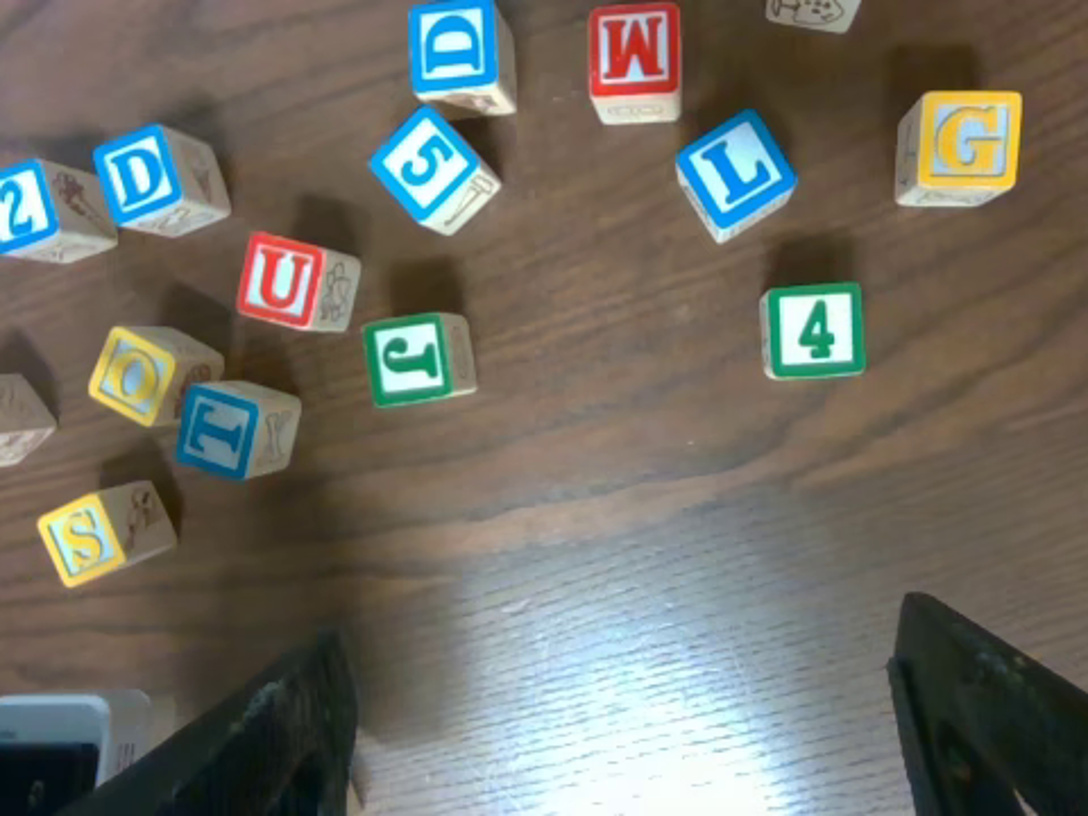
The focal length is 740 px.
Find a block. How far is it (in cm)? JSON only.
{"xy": [735, 173], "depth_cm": 24.0}
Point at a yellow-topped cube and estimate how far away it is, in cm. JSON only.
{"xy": [157, 361], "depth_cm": 27.3}
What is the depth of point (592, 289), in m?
0.280
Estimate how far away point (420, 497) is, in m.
0.294
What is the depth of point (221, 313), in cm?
30.1
